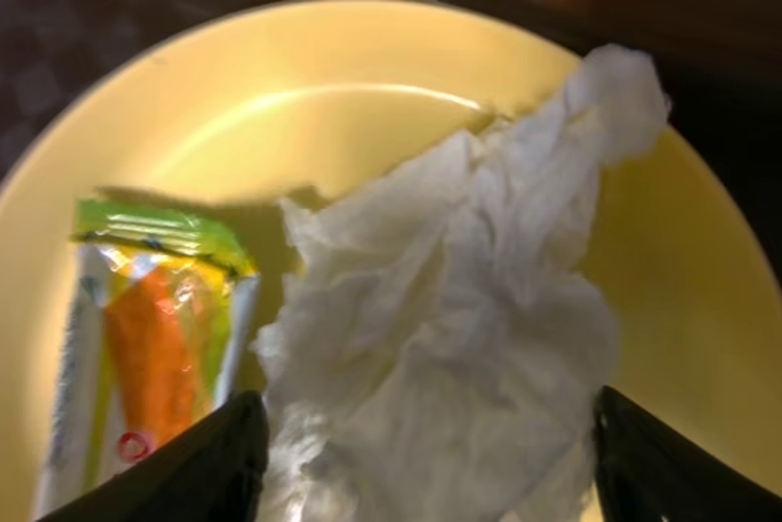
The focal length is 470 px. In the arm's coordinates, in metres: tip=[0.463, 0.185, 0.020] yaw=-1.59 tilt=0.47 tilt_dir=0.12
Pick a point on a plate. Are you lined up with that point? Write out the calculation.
Plate: pixel (301, 93)
Spot straight below the gripper: (417, 431)
Offset right in the image: about -0.026 m
Offset up in the image: about 0.072 m
Image right, in the arm's axes = (cos(yaw), sin(yaw)) = (cos(-1.59), sin(-1.59)) = (-0.019, -1.000)
Image up, in the arm's axes = (-sin(yaw), cos(yaw)) = (1.000, -0.019)
Move = offset right * image right + offset up * image up = -0.026 * (-0.019, -1.000) + 0.072 * (1.000, -0.019) = (0.072, 0.025) m
Goal = tip + move = (0.463, 0.185) + (0.072, 0.025) = (0.535, 0.210) m
Distance to move = sqrt(0.072^2 + 0.025^2) = 0.076 m
Lined up (within 0.02 m)? 0.076 >= 0.02, so no
